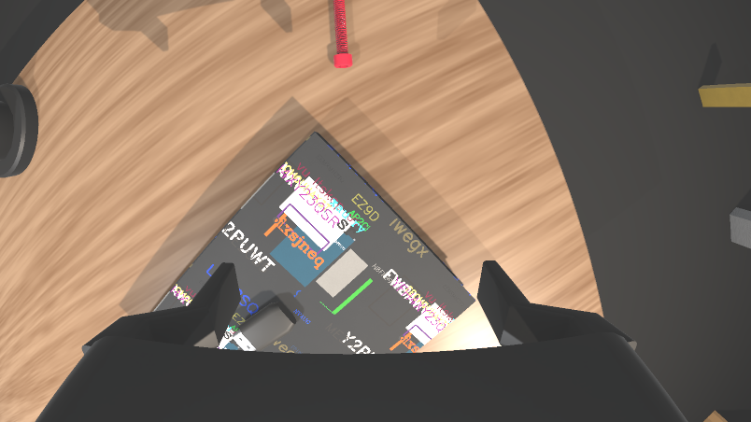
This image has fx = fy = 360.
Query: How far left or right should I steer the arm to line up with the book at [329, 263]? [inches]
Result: left by 0.7in
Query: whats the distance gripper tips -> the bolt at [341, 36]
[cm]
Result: 17.5cm
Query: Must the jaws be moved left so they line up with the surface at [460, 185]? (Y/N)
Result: N
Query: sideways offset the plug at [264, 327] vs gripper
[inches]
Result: left by 2.4in
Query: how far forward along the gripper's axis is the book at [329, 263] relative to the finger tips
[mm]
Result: 103mm
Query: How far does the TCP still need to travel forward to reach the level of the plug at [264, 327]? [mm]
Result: 83mm
